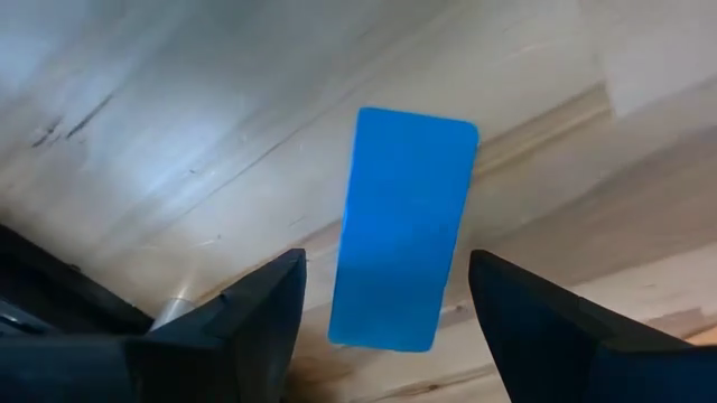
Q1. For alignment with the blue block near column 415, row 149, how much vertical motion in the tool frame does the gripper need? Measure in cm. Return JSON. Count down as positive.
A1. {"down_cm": -3.8}

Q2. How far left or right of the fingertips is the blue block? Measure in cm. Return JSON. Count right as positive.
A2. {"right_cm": 0.3}

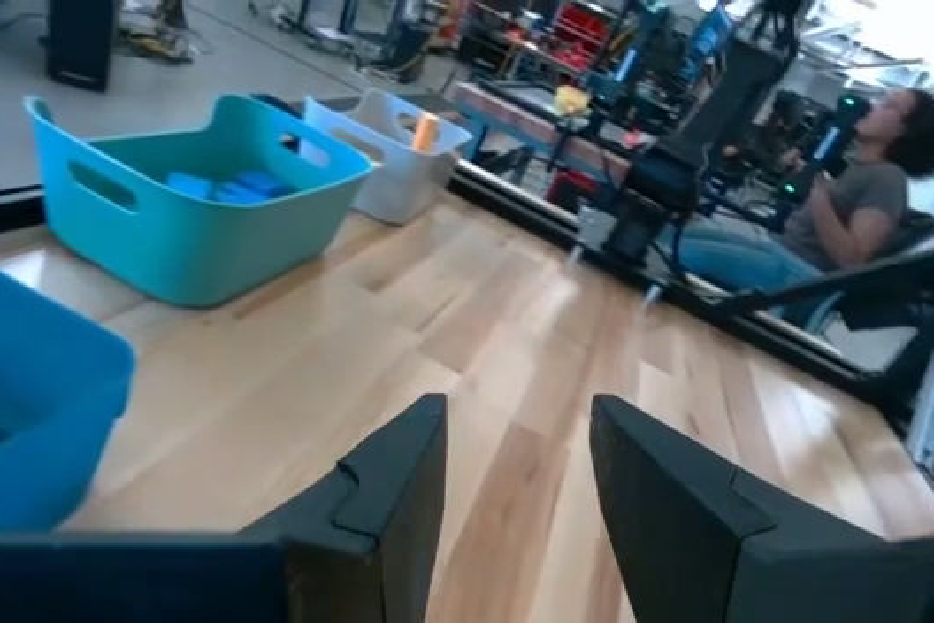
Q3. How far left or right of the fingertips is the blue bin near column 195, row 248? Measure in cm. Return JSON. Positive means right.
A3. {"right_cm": -16.3}

